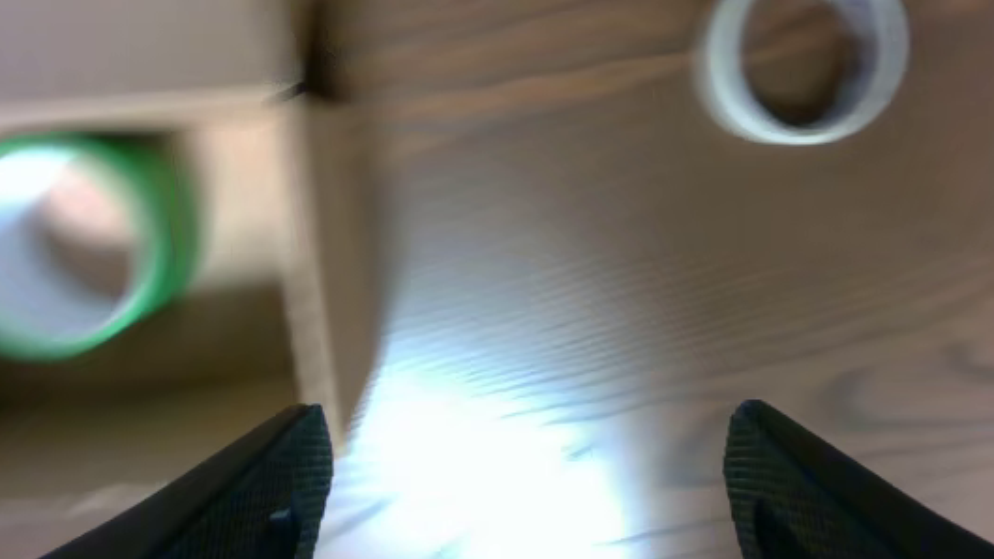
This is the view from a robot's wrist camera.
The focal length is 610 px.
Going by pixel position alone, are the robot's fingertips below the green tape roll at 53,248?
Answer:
Yes.
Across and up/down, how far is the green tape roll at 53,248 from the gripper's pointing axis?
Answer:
Aligning the claw with the green tape roll at 53,248 in the gripper's own frame takes 23.4 cm left and 6.2 cm down.
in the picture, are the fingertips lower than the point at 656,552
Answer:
No.
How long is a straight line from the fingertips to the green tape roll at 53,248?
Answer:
Around 31.0 cm to the green tape roll at 53,248.
